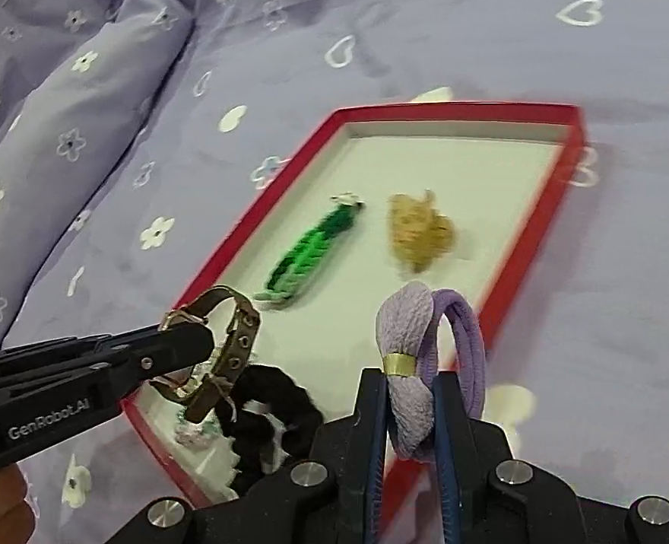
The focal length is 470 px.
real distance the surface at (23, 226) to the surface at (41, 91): 220 mm
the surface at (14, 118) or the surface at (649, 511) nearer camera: the surface at (649, 511)
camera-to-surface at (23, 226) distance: 542 mm
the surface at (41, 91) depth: 588 mm
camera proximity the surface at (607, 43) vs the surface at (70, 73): the surface at (607, 43)
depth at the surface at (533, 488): 67 mm
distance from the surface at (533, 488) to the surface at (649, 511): 21 mm
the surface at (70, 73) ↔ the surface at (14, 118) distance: 137 mm
